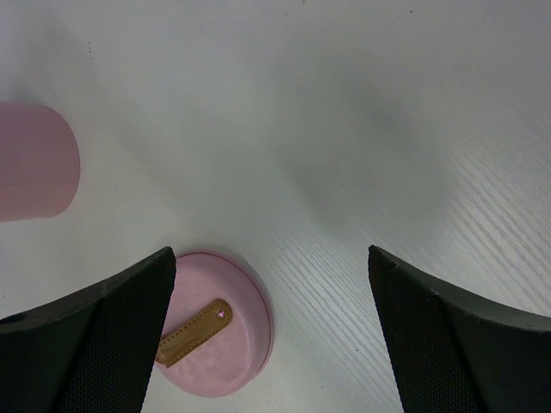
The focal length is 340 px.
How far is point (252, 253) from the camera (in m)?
0.241
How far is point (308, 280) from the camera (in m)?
0.228
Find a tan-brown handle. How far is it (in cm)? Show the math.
Location: (209, 322)
Edge pixels: (185, 322), (201, 344)
Size in pixels = sqrt((201 - 185)^2 + (344 - 322)^2) = 27 px
Physical size ≈ 1.9 cm
Depth = focal length * physical size / size in pixels = 340 * 1.9 / 27 = 23.9 cm
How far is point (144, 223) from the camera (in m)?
0.277
